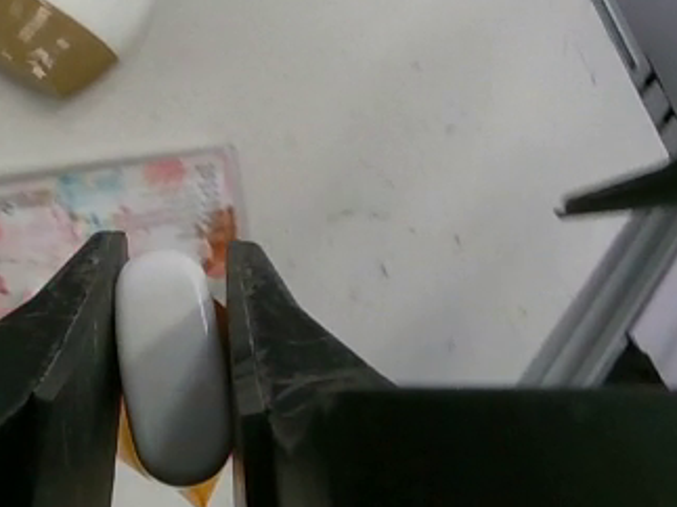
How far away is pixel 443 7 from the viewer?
42.2 cm

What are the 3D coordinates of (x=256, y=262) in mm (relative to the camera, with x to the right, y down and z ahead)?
(-13, 1, 129)

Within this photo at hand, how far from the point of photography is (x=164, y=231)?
0.306 m

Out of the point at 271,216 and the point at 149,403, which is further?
the point at 271,216

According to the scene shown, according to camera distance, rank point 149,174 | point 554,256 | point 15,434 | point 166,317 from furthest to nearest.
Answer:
point 554,256 > point 149,174 > point 166,317 > point 15,434

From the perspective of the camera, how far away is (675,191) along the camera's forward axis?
18.3 centimetres

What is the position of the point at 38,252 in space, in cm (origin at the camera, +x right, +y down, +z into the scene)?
(-10.3, 0.0, 27.5)

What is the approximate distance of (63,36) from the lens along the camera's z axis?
0.268 m

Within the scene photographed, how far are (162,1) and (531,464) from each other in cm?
31.4

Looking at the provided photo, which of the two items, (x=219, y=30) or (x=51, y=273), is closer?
(x=51, y=273)

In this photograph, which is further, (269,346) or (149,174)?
(149,174)

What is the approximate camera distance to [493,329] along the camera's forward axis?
0.446 metres

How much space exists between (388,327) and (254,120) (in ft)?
0.391

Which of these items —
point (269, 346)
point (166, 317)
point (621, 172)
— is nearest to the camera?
point (269, 346)

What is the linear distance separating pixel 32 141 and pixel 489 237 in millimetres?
247

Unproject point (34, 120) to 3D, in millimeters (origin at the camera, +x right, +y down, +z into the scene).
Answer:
(-111, -48, 286)

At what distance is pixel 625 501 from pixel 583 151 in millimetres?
484

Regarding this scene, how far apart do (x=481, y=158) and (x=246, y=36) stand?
0.153 meters

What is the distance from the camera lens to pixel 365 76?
389 mm

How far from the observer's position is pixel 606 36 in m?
0.512

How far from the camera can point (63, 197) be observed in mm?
280

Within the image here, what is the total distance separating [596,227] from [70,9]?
1.122ft

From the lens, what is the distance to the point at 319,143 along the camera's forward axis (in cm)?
37.1
